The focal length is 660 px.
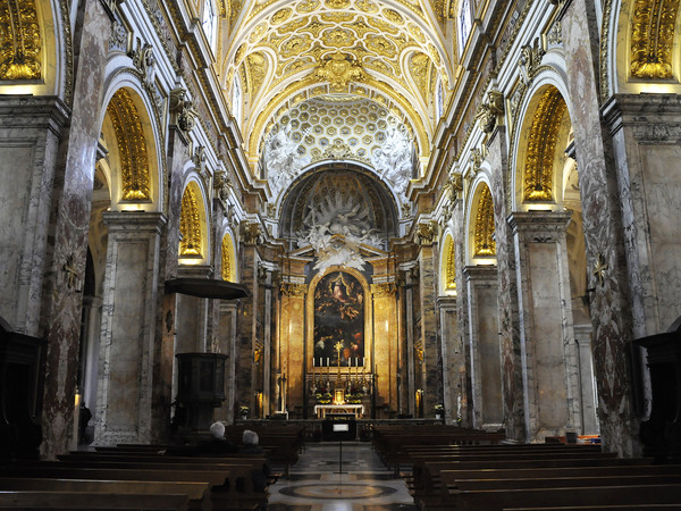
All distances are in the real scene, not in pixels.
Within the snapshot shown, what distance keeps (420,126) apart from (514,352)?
1525cm

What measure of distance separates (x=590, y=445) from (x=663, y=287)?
2.47 m

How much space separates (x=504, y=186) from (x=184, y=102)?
696 centimetres

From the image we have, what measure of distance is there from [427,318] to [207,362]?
11868 millimetres

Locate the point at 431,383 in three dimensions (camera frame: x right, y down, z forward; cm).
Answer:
(332, 464, 2391)

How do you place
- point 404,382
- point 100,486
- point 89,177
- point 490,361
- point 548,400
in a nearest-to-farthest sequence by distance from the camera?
point 100,486
point 89,177
point 548,400
point 490,361
point 404,382

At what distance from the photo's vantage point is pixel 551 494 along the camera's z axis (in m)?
4.32

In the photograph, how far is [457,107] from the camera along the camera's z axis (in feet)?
59.6

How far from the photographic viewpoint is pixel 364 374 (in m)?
29.7

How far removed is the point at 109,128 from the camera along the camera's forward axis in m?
12.5

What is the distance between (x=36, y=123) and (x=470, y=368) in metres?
11.9

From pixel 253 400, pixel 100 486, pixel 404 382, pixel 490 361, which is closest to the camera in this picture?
pixel 100 486

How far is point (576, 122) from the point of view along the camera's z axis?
30.9 ft

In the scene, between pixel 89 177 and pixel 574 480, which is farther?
pixel 89 177

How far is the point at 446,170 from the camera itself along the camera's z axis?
21.4 m

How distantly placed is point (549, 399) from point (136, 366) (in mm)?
7493

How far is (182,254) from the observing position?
17297 millimetres

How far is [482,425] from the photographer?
1561 centimetres

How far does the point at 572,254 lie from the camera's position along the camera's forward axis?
22.3m

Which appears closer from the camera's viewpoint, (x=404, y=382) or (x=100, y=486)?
(x=100, y=486)

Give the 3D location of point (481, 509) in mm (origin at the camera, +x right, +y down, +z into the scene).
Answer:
(895, 1607, 4168)

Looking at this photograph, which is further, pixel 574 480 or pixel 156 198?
pixel 156 198

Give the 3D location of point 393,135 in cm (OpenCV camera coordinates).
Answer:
(241, -546, 3003)
